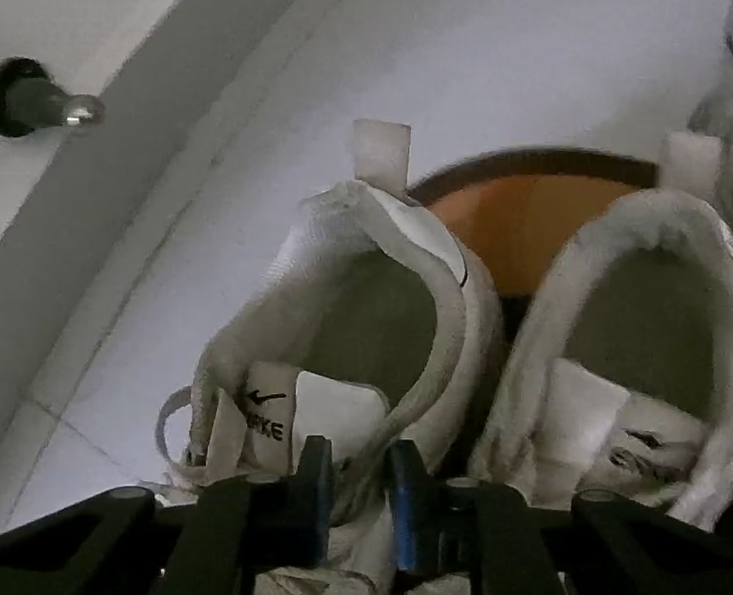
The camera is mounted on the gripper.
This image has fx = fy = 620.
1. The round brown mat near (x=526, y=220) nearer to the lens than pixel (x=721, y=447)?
No.
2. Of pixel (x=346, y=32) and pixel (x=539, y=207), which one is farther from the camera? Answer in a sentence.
The more distant is pixel (x=346, y=32).
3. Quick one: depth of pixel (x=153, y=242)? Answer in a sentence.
It's 14.3 inches away.
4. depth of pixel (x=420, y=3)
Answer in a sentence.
That's 15.8 inches.
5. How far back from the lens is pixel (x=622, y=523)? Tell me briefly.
Roughly 3.0 inches from the viewpoint.
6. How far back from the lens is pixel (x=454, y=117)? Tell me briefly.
Roughly 14.0 inches from the viewpoint.
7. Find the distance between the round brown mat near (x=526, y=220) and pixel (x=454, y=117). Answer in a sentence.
It comes to 3.3 inches.
